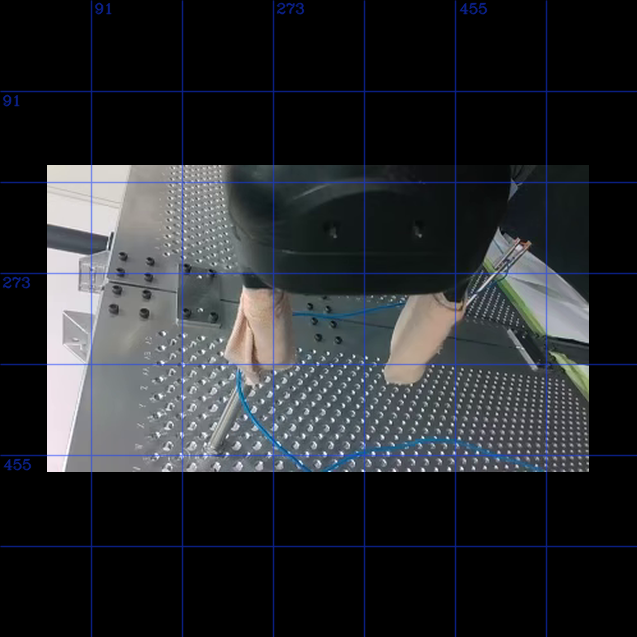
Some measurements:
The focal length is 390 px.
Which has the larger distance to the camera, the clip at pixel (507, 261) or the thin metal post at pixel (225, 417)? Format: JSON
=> {"value": "clip"}
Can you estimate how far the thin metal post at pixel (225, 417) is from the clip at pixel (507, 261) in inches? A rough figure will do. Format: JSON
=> {"value_in": 22}
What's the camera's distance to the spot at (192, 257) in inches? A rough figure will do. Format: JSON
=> {"value_in": 21}
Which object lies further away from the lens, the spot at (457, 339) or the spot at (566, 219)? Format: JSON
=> {"value": "spot at (566, 219)"}
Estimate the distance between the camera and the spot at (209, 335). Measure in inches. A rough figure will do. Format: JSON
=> {"value_in": 17}
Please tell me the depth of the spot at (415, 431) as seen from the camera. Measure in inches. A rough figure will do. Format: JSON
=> {"value_in": 19}
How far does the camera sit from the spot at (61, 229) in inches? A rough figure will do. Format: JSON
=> {"value_in": 20}
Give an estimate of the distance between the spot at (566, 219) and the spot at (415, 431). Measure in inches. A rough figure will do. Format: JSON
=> {"value_in": 41}
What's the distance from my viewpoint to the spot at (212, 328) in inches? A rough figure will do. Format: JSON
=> {"value_in": 18}
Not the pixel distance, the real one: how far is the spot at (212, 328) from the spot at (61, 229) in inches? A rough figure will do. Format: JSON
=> {"value_in": 10}
